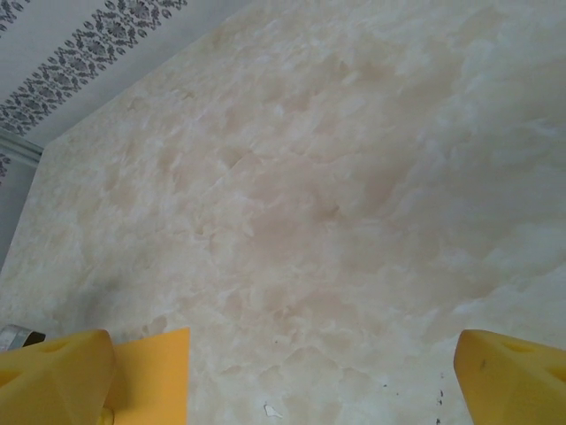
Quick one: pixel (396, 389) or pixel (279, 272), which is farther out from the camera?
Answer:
pixel (279, 272)
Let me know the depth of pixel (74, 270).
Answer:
0.497 m
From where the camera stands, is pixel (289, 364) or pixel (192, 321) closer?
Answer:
pixel (289, 364)
